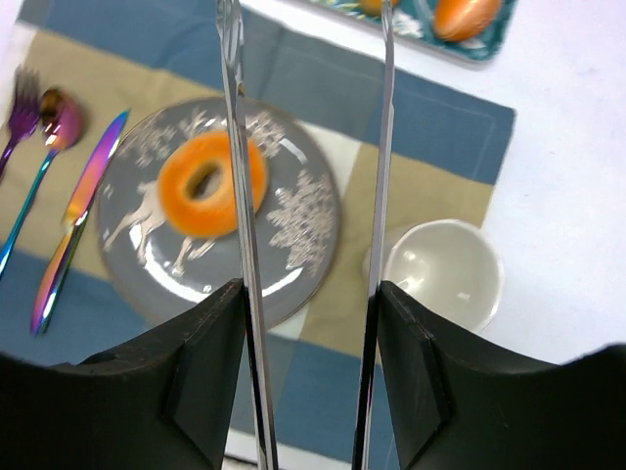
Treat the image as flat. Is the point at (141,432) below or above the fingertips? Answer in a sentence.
In the image, the point at (141,432) is below the fingertips.
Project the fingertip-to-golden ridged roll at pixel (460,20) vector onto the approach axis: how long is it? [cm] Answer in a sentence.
The remaining forward travel before the fingers are even with the golden ridged roll at pixel (460,20) is 27.6 cm.
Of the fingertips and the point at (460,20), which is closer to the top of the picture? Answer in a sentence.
The point at (460,20) is closer to the top edge than the fingertips.
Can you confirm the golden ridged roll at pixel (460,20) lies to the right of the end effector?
yep
